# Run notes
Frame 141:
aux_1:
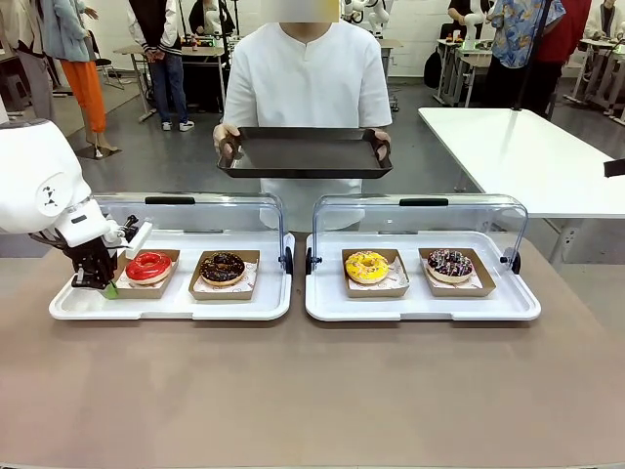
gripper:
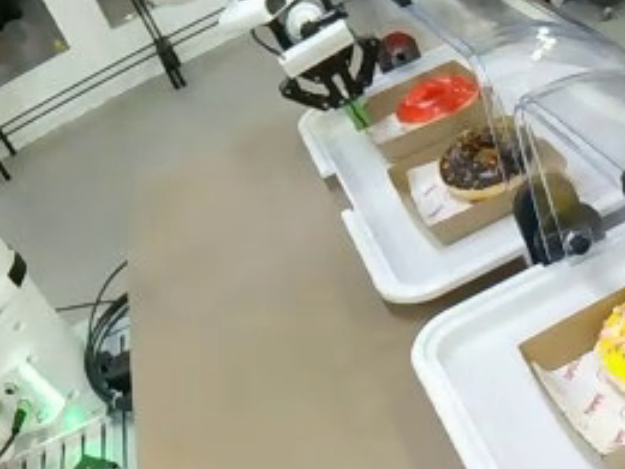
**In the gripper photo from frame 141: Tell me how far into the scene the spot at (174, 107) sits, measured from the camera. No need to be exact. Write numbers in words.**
three hundred seventy-six centimetres

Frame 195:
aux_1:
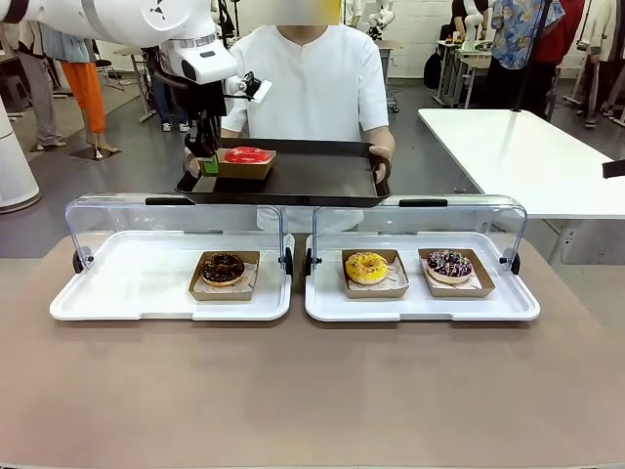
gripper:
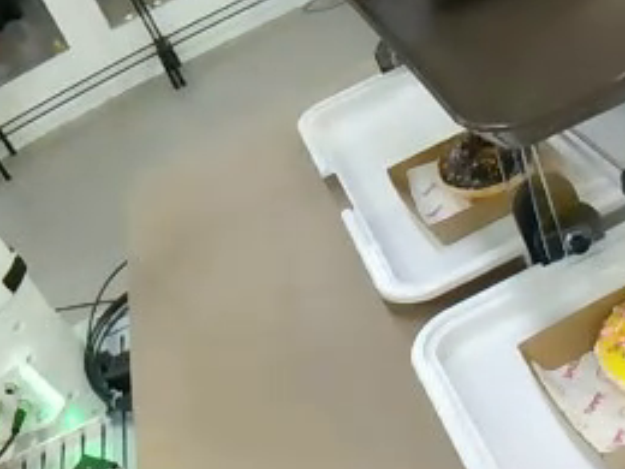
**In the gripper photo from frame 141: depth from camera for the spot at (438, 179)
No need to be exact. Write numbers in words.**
eighty-six centimetres

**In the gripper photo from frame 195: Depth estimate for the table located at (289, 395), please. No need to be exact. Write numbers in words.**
seventy-one centimetres

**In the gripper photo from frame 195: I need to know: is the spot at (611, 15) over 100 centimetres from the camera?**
no

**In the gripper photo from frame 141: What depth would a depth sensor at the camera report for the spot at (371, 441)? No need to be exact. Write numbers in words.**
sixty-three centimetres

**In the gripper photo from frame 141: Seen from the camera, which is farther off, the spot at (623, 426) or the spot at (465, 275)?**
the spot at (465, 275)

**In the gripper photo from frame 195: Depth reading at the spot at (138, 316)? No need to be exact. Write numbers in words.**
ninety-two centimetres

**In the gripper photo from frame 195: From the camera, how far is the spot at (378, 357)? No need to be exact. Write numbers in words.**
seventy-one centimetres

